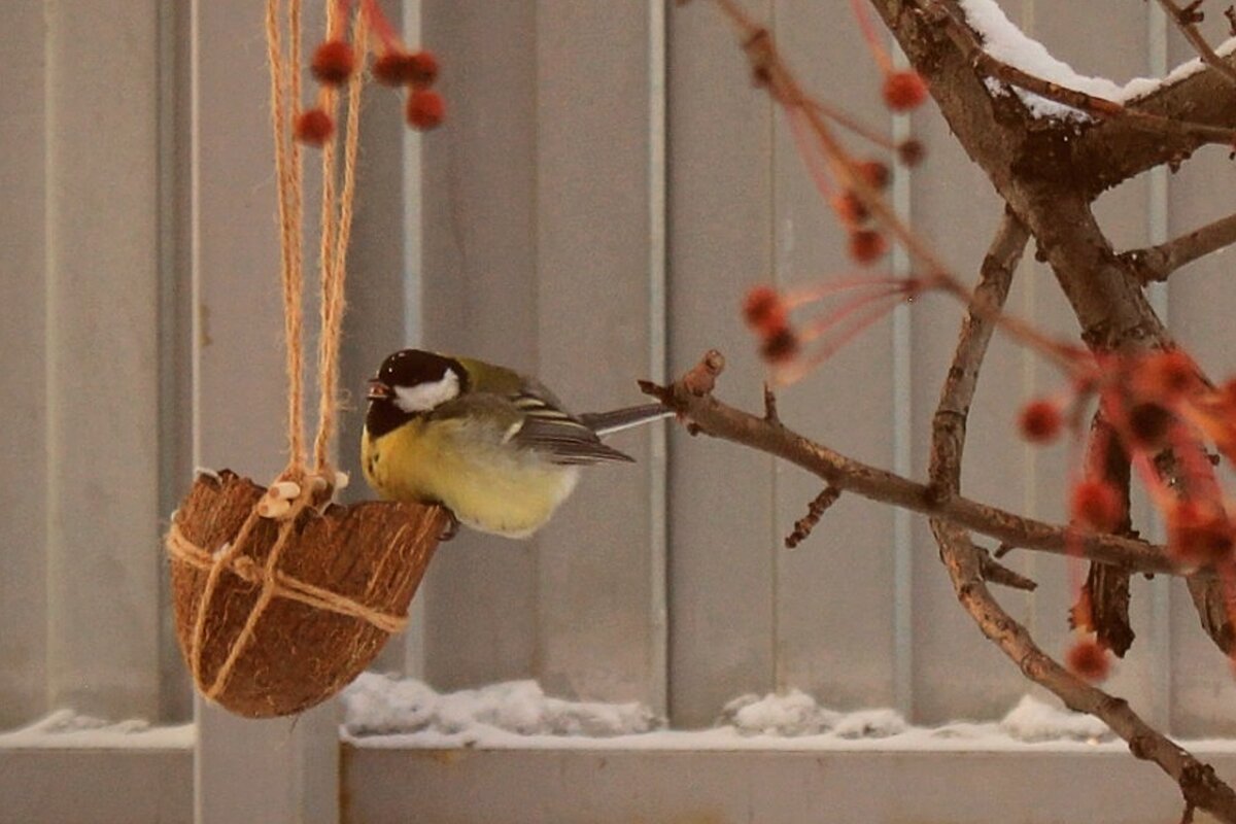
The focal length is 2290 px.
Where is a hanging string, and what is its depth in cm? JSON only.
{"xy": [336, 261], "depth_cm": 96.9}
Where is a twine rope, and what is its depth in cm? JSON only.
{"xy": [283, 584], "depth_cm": 95.2}
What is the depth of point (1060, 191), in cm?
79.9
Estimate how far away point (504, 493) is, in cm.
118.0
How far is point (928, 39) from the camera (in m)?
0.80
